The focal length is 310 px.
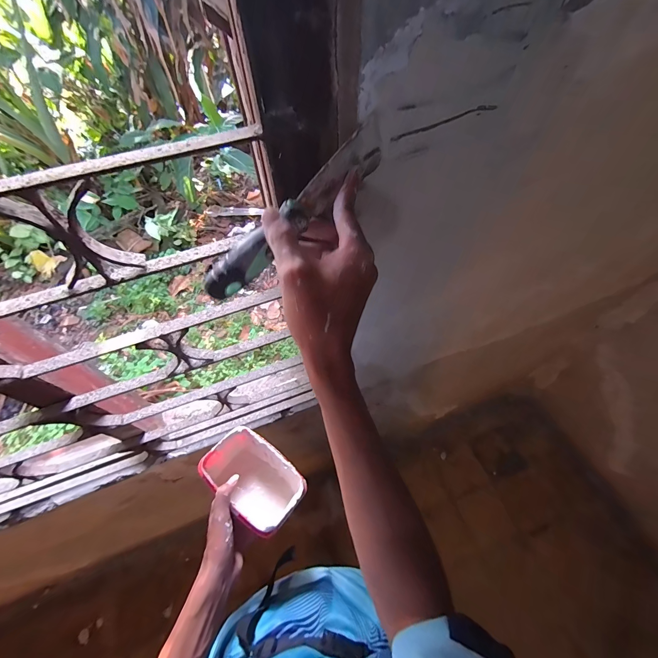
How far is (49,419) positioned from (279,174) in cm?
47.5

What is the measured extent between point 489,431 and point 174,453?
56.70 inches

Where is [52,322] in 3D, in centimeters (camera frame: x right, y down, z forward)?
(-199.3, -4.9, 220.9)

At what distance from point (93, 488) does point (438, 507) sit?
4.651 feet

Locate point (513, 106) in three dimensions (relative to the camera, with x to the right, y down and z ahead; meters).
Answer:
(0.175, -0.211, 0.290)

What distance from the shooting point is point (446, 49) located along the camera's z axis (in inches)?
9.07

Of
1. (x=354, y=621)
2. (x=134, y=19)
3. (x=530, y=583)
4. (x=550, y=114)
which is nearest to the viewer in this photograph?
(x=550, y=114)

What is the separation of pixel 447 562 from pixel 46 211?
5.946 feet

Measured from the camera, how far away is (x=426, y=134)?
0.282 metres

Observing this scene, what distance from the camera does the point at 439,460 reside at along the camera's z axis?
1517 millimetres

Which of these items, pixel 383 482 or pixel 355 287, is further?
pixel 383 482

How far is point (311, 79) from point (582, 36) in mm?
233

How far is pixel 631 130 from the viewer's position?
1.274ft

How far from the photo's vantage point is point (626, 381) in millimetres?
1185

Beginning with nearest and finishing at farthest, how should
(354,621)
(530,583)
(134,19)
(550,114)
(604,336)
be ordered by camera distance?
(550,114)
(354,621)
(604,336)
(530,583)
(134,19)

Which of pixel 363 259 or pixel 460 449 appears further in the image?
pixel 460 449

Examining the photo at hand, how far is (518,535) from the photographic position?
138.7 centimetres

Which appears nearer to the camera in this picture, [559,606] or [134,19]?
[559,606]

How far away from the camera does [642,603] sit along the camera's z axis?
110.5 cm

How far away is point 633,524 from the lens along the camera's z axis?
4.160ft

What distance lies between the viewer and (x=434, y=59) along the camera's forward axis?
23.3 cm

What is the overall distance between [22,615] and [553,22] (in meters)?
2.174

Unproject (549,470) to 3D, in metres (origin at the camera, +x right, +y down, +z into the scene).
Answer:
(1.036, 0.665, 1.438)
